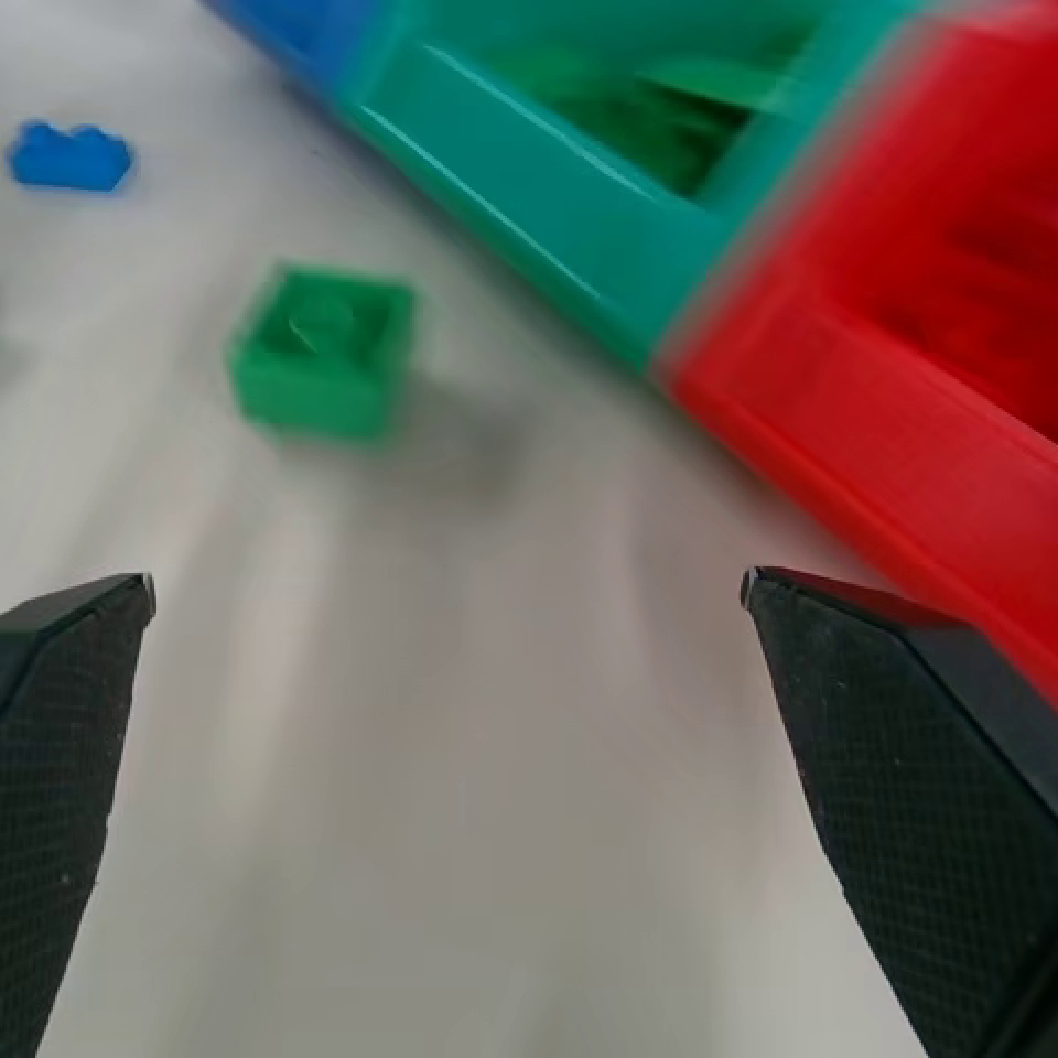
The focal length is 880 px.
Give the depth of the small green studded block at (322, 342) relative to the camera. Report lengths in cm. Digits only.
17.7

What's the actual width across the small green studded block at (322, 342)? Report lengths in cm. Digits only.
3.5

